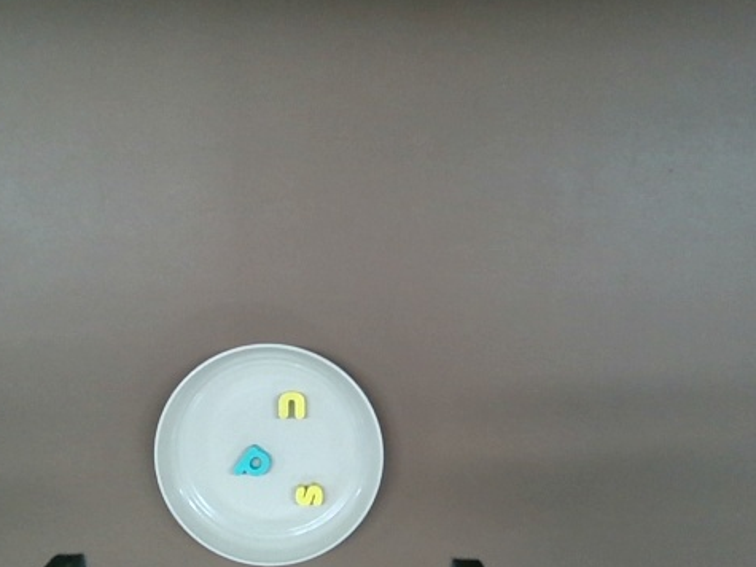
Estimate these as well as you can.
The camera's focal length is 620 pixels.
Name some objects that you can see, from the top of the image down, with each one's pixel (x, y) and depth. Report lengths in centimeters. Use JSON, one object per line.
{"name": "yellow letter", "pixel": [290, 403], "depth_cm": 54.5}
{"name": "white plate", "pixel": [266, 454], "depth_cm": 54.8}
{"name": "yellow letter", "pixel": [306, 494], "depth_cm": 55.1}

